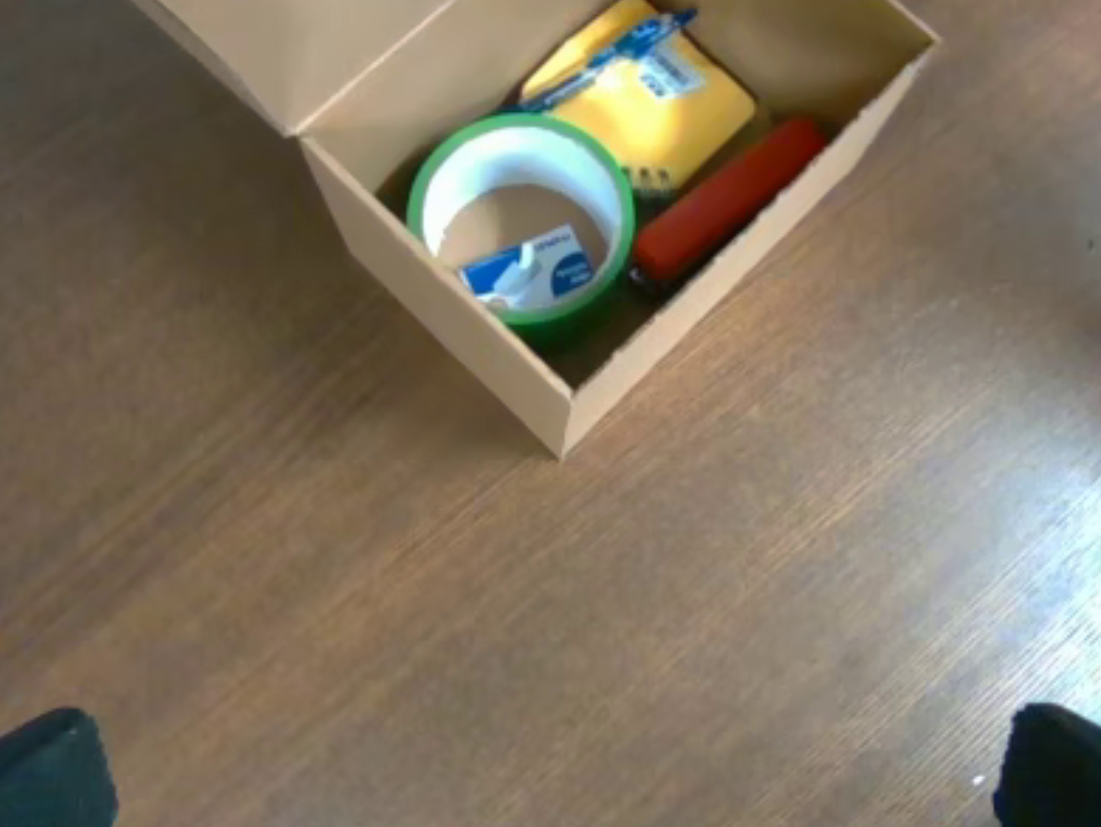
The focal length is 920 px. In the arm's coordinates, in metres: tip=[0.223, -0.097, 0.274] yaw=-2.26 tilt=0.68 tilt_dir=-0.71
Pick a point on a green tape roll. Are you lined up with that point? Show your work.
Green tape roll: pixel (523, 148)
Going straight down, the gripper lands at: (554, 667)
Error right in the image ≈ -0.014 m
Error up in the image ≈ 0.212 m
Image right, in the arm's axes = (cos(yaw), sin(yaw)) = (cos(-2.26), sin(-2.26)) = (-0.636, -0.772)
Image up, in the arm's axes = (-sin(yaw), cos(yaw)) = (0.772, -0.636)
Move = error right × image right + error up × image up = -0.014 × (-0.636, -0.772) + 0.212 × (0.772, -0.636) = (0.173, -0.124) m
New position = tip + move = (0.223, -0.097) + (0.173, -0.124) = (0.396, -0.221) m
Distance to move = √(0.173² + (-0.124)²) = 0.213 m
Lined up (within 0.02 m)? 0.213 ≥ 0.02, so no
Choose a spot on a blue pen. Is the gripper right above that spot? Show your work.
Blue pen: pixel (656, 29)
Going straight down, the gripper lands at: (554, 667)
Error right in the image ≈ 0.044 m
Error up in the image ≈ 0.276 m
Image right, in the arm's axes = (cos(yaw), sin(yaw)) = (cos(-2.26), sin(-2.26)) = (-0.636, -0.772)
Image up, in the arm's axes = (-sin(yaw), cos(yaw)) = (0.772, -0.636)
Move = error right × image right + error up × image up = 0.044 × (-0.636, -0.772) + 0.276 × (0.772, -0.636) = (0.185, -0.210) m
New position = tip + move = (0.223, -0.097) + (0.185, -0.210) = (0.408, -0.307) m
Distance to move = √(0.185² + (-0.210)²) = 0.280 m
Lined up (within 0.02 m)? 0.280 ≥ 0.02, so no
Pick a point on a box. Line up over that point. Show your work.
Box: pixel (374, 26)
Going straight down, the gripper lands at: (554, 667)
Error right in the image ≈ -0.066 m
Error up in the image ≈ 0.224 m
Image right, in the arm's axes = (cos(yaw), sin(yaw)) = (cos(-2.26), sin(-2.26)) = (-0.636, -0.772)
Image up, in the arm's axes = (-sin(yaw), cos(yaw)) = (0.772, -0.636)
Move = error right × image right + error up × image up = -0.066 × (-0.636, -0.772) + 0.224 × (0.772, -0.636) = (0.215, -0.092) m
New position = tip + move = (0.223, -0.097) + (0.215, -0.092) = (0.438, -0.189) m
Distance to move = √(0.215² + (-0.092)²) = 0.234 m
Lined up already (within 0.02 m)? 0.234 ≥ 0.02, so no
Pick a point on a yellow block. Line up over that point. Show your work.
Yellow block: pixel (662, 105)
Going straight down, the gripper lands at: (554, 667)
Error right in the image ≈ 0.046 m
Error up in the image ≈ 0.243 m
Image right, in the arm's axes = (cos(yaw), sin(yaw)) = (cos(-2.26), sin(-2.26)) = (-0.636, -0.772)
Image up, in the arm's axes = (-sin(yaw), cos(yaw)) = (0.772, -0.636)
Move = error right × image right + error up × image up = 0.046 × (-0.636, -0.772) + 0.243 × (0.772, -0.636) = (0.158, -0.190) m
New position = tip + move = (0.223, -0.097) + (0.158, -0.190) = (0.381, -0.287) m
Distance to move = √(0.158² + (-0.190)²) = 0.247 m
Lined up already (within 0.02 m)? 0.247 ≥ 0.02, so no
